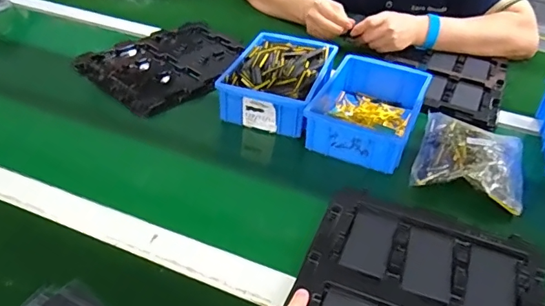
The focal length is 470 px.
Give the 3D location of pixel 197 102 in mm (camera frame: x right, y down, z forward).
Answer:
(-118, -79, 737)

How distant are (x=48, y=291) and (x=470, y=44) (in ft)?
2.75

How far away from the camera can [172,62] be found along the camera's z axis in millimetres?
833

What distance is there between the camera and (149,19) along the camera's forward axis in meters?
1.01

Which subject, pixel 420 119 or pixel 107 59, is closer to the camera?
pixel 420 119

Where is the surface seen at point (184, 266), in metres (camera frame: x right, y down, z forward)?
(-0.088, 0.113, 0.472)

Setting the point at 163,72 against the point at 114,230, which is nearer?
the point at 114,230

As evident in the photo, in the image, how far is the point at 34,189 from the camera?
565 mm

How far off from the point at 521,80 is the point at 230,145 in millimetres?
610

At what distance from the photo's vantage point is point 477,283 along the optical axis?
0.45m

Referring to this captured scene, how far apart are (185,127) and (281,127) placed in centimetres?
15.1

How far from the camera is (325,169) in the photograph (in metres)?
0.66

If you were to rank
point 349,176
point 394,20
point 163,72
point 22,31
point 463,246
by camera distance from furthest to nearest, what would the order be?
1. point 22,31
2. point 394,20
3. point 163,72
4. point 349,176
5. point 463,246

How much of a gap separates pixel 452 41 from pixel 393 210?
54.0 cm

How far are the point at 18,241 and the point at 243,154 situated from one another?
32.1 cm

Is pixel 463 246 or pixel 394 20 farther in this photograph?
pixel 394 20

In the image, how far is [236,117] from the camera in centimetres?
67.9

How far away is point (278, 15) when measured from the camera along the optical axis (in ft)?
3.29

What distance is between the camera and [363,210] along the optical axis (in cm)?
52.4

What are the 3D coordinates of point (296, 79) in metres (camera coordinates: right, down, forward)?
(0.035, -0.108, 0.687)

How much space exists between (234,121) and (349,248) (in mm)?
285

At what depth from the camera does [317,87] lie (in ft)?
2.17

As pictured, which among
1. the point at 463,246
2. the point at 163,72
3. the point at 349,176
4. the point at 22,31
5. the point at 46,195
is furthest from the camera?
the point at 22,31
